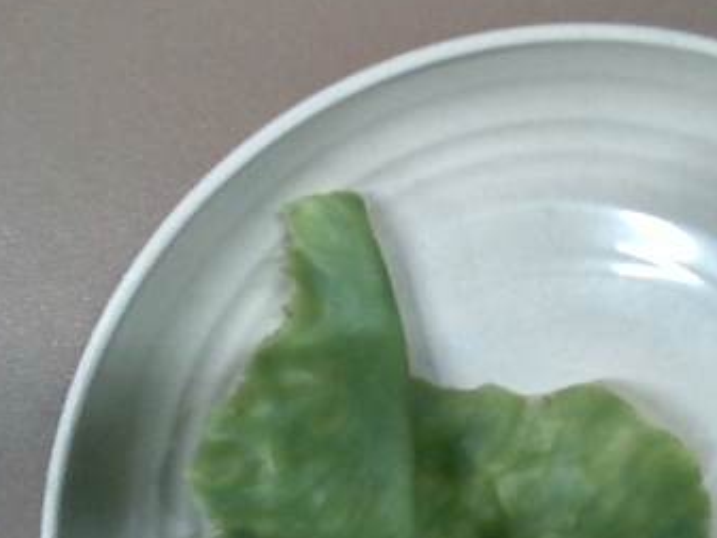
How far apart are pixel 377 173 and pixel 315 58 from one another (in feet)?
0.106

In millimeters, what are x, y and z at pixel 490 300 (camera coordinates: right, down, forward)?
(27, 6, 167)

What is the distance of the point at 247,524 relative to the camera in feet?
0.509

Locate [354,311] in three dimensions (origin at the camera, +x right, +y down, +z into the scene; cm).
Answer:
(0.0, 0.8, 16.0)

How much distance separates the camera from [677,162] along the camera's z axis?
15.5 cm

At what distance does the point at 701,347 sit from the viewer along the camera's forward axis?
0.161 m

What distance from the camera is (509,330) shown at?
0.167m

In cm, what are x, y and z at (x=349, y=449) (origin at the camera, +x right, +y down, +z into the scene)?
(-0.1, 3.3, 15.2)

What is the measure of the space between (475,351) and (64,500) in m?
0.081

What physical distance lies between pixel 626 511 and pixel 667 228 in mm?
57

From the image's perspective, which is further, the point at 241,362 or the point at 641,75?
the point at 241,362

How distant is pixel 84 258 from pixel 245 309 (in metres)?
0.040

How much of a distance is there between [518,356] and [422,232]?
32 mm

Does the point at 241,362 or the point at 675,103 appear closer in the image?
the point at 675,103

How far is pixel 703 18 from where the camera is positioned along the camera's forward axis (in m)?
0.166

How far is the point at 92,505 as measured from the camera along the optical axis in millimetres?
162

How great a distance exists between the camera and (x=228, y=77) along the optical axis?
0.180m

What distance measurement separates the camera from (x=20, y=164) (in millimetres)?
187

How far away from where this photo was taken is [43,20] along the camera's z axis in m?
0.186

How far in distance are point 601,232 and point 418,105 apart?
45mm
